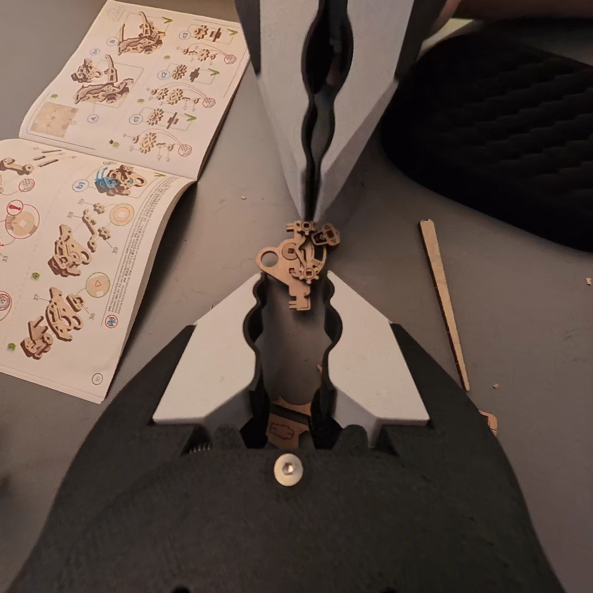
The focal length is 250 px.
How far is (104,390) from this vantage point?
0.463 ft

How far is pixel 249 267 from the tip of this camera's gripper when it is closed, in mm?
30

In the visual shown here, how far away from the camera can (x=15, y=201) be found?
15.6cm

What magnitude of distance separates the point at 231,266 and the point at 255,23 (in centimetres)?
11.2

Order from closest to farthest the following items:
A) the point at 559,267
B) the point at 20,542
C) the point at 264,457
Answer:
1. the point at 264,457
2. the point at 20,542
3. the point at 559,267

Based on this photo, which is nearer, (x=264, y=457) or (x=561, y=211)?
(x=264, y=457)

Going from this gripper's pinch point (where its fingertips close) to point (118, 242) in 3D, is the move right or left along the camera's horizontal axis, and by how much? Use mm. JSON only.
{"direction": "left", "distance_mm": 106}

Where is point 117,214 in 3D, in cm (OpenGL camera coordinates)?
(-10.9, 5.0, -15.2)

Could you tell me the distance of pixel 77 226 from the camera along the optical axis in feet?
0.498

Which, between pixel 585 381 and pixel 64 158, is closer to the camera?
pixel 585 381

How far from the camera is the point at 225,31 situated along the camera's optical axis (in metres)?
0.208

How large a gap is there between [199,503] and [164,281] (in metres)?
0.138

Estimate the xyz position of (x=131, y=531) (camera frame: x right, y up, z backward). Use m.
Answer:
(-0.028, -0.040, -0.043)

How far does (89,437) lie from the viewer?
0.060 metres

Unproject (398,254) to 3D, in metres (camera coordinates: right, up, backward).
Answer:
(0.066, 0.027, -0.160)

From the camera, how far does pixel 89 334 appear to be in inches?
5.73

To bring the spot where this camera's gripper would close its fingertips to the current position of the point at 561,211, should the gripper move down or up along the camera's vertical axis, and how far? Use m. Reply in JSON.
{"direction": "up", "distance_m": 0.036}

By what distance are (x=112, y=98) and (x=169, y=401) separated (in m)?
0.243

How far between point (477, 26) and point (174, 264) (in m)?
0.307

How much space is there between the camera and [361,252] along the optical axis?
0.527 feet

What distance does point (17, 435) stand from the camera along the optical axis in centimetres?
13.7

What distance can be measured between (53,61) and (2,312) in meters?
0.211

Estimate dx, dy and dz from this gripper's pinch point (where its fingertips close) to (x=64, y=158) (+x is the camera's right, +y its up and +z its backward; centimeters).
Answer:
(-15.8, 8.0, -1.7)

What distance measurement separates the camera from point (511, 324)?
0.148 meters

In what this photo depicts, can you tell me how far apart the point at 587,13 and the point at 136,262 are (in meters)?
0.379

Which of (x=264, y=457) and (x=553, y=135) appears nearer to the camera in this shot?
(x=264, y=457)

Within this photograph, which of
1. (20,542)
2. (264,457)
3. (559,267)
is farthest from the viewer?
(559,267)
